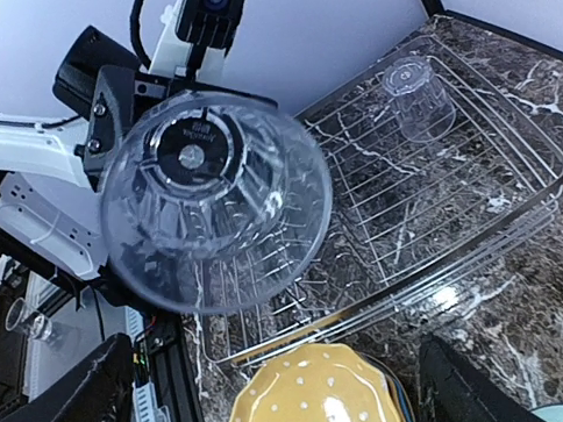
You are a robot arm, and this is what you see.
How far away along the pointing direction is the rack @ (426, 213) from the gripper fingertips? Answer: I'd say 33.2 centimetres.
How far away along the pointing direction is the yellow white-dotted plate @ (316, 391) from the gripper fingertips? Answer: I'd say 14.6 centimetres.
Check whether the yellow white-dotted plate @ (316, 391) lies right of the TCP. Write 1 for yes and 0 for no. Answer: 1
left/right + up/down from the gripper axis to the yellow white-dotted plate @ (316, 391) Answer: Move the gripper 4.0 centimetres right and 25.8 centimetres down.
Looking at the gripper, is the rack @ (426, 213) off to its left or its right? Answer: Looks like right.
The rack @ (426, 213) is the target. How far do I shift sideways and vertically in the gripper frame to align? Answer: The sideways and vertical offset from the gripper's axis to the rack @ (426, 213) is 18.7 centimetres right and 17.6 centimetres down.
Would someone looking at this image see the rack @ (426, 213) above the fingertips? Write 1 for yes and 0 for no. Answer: 1.
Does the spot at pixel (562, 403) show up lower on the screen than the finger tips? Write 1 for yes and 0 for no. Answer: 1.
